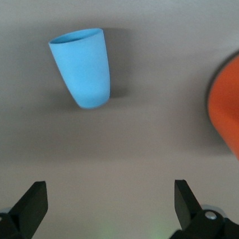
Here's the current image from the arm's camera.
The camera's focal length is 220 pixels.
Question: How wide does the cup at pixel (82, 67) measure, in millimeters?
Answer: 72 millimeters

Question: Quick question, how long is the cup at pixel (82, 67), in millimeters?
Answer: 117 millimeters

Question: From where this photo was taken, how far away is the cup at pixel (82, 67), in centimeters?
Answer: 30.3 centimeters

